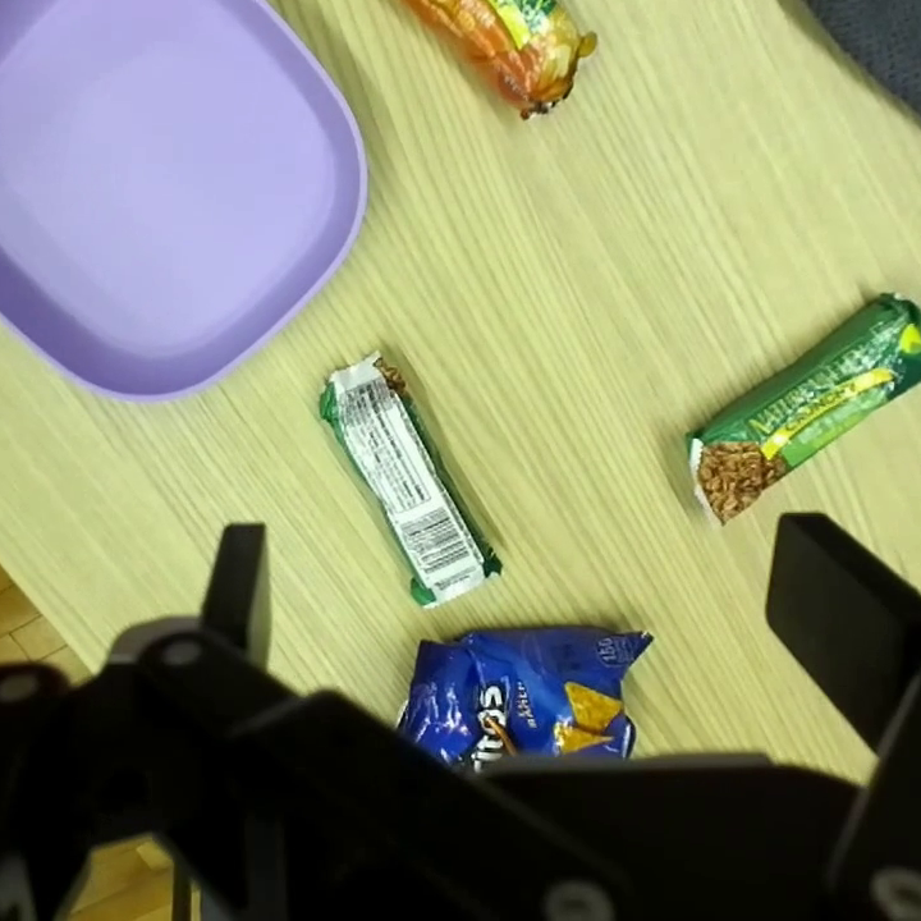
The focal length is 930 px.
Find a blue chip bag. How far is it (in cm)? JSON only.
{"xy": [527, 690], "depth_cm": 48.4}
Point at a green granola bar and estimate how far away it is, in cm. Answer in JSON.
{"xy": [818, 411], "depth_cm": 44.2}
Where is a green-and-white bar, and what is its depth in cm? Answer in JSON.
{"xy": [407, 479], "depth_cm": 45.8}
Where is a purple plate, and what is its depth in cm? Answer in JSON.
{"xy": [145, 178], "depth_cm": 43.7}
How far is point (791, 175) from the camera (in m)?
0.43
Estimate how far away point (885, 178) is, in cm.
43.2
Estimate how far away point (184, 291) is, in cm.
45.5
